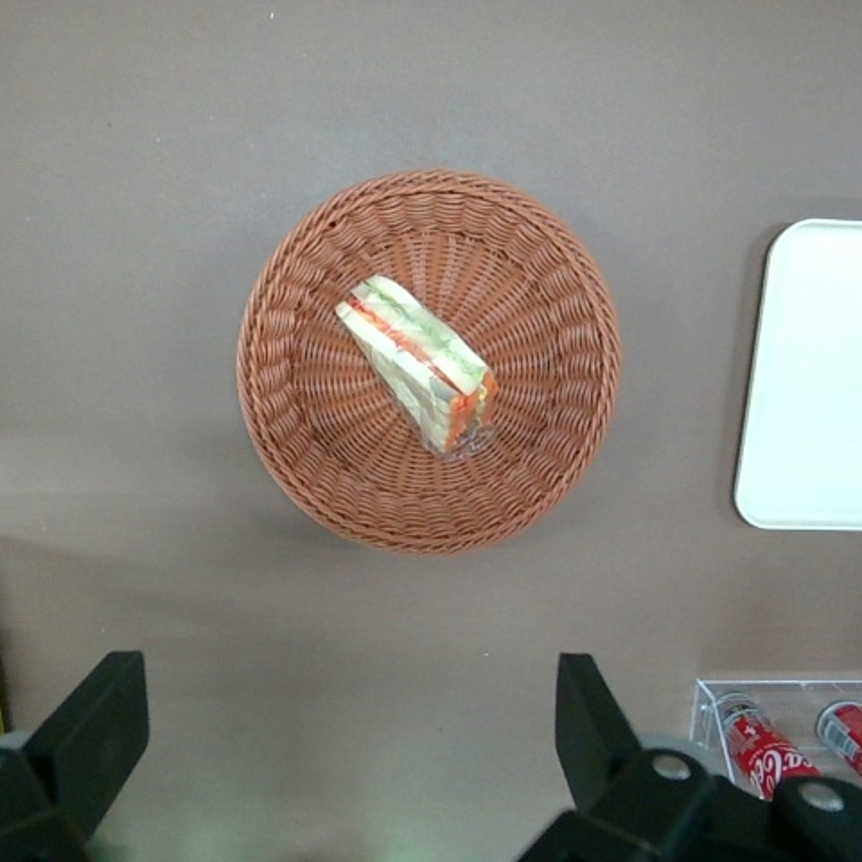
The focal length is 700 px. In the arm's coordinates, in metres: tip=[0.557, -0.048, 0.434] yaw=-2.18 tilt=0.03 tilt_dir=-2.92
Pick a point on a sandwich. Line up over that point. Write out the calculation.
Sandwich: pixel (419, 363)
Where the gripper would land: (378, 408)
Gap right in the picture ≈ 0.031 m
Gap up in the picture ≈ 0.043 m
Picture right, in the arm's axes = (cos(yaw), sin(yaw)) = (cos(-2.18), sin(-2.18)) = (-0.572, -0.820)
Picture up, in the arm's axes = (-sin(yaw), cos(yaw)) = (0.820, -0.572)
Move = gap right × picture right + gap up × picture up = 0.031 × (-0.572, -0.820) + 0.043 × (0.820, -0.572) = (0.018, -0.050) m
Target = tip + move = (0.557, -0.048) + (0.018, -0.050) = (0.575, -0.098) m
Length of the move = √(0.018² + (-0.050)²) = 0.053 m
Lined up already (within 0.02 m)? 0.053 ≥ 0.02, so no
